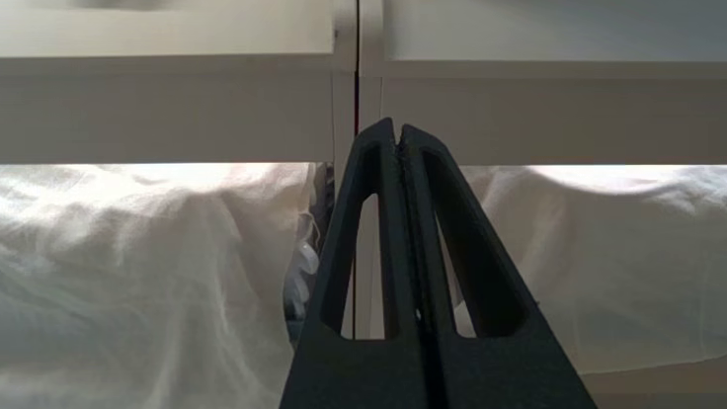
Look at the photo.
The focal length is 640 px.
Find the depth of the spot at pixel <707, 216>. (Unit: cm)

70.0 cm or so.

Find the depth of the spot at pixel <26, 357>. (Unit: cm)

77.9 cm or so.

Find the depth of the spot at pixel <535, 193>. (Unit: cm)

69.8 cm or so.

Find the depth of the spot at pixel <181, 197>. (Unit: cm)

69.2 cm or so.

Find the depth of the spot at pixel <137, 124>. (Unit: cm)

44.1 cm or so.

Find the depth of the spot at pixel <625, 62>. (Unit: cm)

40.9 cm or so.

